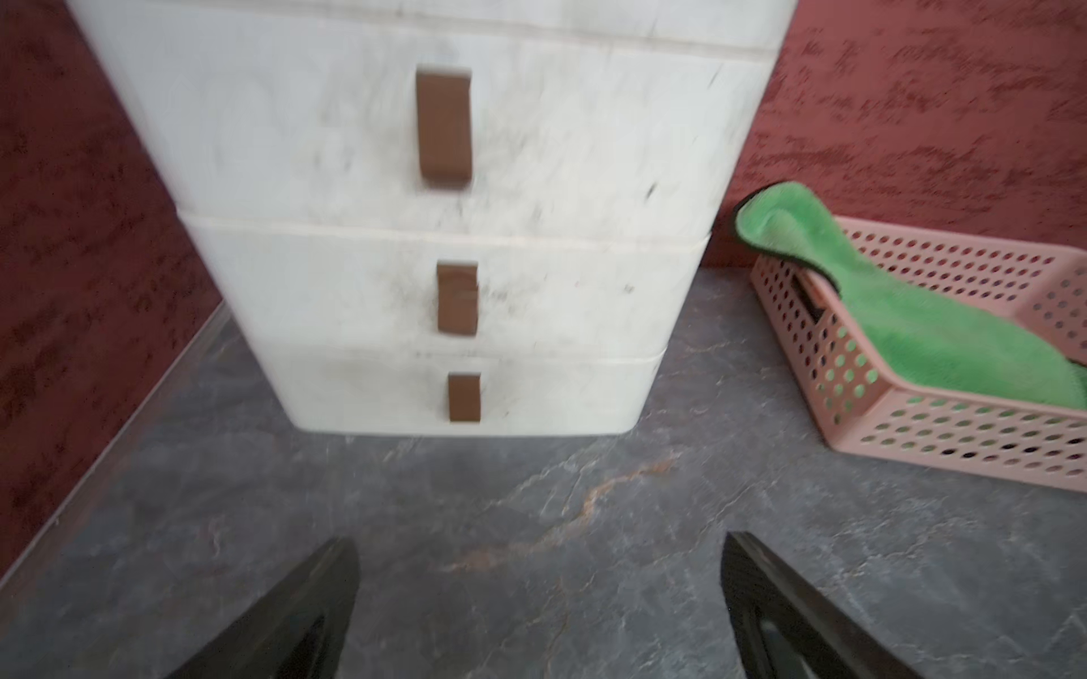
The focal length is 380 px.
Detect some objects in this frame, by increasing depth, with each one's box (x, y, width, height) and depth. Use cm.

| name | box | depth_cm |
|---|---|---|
| white drawer cabinet | [69, 0, 726, 435] | 17.9 |
| green towel | [736, 182, 351, 227] | 34.5 |

